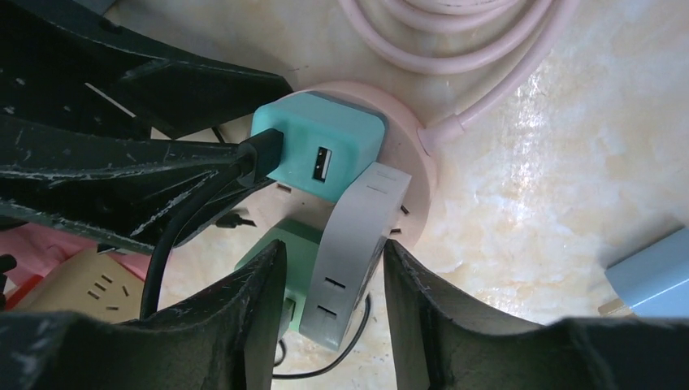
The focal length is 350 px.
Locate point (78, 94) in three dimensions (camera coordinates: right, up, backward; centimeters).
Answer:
(-11.8, 4.5, -15.4)

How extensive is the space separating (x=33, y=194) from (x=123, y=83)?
2.49 inches

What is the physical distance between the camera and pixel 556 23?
147mm

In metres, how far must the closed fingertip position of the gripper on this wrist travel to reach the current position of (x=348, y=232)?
0.030

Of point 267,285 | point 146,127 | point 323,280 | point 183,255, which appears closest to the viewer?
point 267,285

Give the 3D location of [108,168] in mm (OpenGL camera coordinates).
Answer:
(-82, 10, -121)

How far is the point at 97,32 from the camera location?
144 millimetres

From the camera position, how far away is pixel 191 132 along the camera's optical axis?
19.3 centimetres

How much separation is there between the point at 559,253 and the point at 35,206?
0.791 ft

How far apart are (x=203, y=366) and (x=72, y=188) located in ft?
0.362

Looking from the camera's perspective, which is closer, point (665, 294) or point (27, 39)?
point (27, 39)

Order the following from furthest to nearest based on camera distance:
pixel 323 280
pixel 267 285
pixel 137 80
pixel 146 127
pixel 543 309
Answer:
pixel 543 309, pixel 146 127, pixel 137 80, pixel 323 280, pixel 267 285

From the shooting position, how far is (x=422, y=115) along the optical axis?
17.9 cm

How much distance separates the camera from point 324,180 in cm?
13.2

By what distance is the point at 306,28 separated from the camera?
17.4 centimetres

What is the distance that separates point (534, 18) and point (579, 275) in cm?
14.0

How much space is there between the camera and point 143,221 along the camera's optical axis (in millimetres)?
151

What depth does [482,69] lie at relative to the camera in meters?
0.163

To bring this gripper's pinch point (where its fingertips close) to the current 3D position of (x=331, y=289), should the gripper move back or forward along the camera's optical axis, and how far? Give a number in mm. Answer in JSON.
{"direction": "back", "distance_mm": 19}

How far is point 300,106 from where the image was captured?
0.135 meters

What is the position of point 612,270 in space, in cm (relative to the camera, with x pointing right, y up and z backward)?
(14.1, -3.9, -18.3)

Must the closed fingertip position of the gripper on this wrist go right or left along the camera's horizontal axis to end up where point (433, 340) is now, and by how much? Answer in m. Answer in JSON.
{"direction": "right", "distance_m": 0.022}

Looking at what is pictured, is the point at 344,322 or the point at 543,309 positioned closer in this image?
the point at 344,322

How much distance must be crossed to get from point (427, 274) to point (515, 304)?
141 mm

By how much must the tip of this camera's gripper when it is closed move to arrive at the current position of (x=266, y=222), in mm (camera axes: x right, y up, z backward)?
(-39, 7, -47)

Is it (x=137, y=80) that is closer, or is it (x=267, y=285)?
(x=267, y=285)

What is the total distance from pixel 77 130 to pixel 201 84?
2.19 inches
